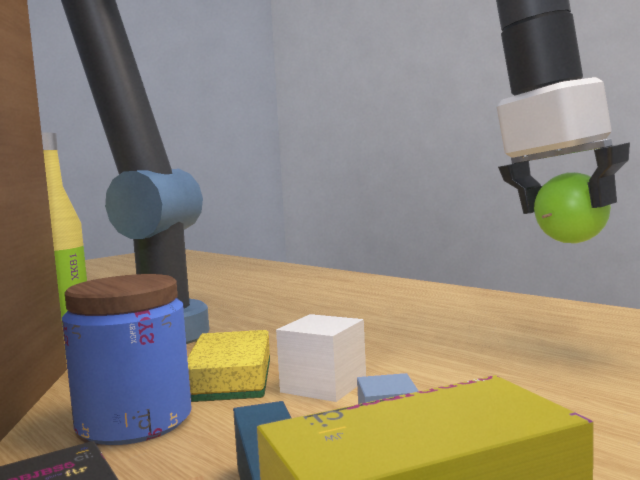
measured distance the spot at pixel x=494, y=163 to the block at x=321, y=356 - 2296 millimetres.
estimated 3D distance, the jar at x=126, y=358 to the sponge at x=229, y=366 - 102 millimetres.
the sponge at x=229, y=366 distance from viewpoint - 498 millimetres.
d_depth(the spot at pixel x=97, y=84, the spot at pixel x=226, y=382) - 156 millimetres.
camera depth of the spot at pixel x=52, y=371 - 562 millimetres.
